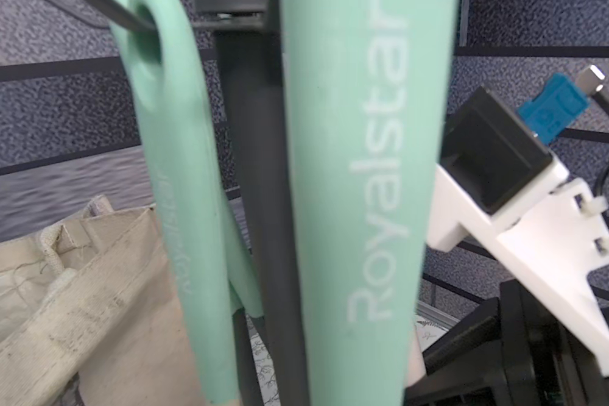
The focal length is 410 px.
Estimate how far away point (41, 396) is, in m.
0.192
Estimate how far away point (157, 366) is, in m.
0.282
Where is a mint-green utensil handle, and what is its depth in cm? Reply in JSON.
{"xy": [162, 58], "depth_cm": 9.6}
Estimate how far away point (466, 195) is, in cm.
13.0
